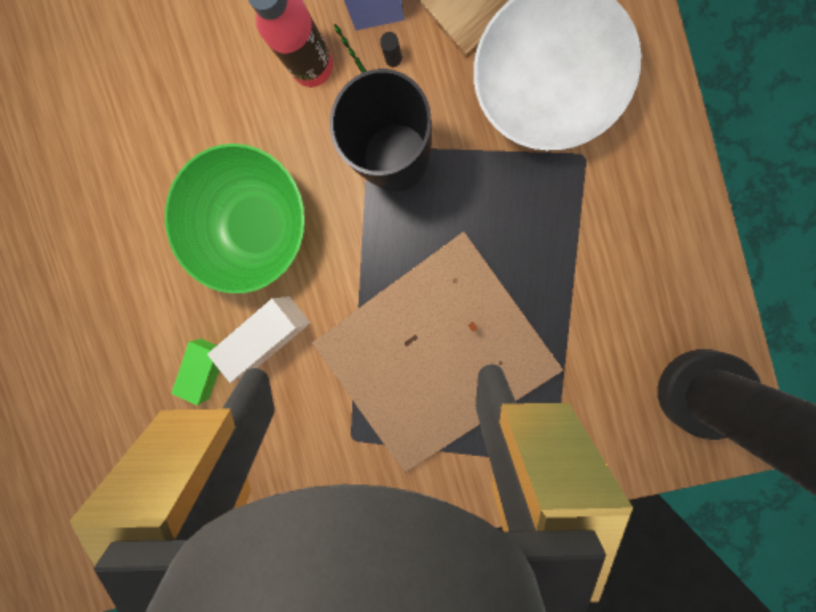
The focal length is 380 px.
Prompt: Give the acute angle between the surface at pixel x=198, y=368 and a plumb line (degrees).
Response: approximately 90°

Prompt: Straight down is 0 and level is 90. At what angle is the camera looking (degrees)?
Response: approximately 8°

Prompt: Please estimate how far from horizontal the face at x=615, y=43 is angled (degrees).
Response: approximately 51°

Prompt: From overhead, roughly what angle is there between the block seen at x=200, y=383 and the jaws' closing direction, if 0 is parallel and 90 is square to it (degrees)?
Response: approximately 67°

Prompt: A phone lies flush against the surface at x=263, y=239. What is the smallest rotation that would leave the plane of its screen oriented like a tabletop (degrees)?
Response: approximately 0°

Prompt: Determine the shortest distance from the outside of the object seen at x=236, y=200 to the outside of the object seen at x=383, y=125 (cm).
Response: approximately 6.1cm

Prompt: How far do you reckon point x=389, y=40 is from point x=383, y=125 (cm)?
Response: approximately 7.7cm

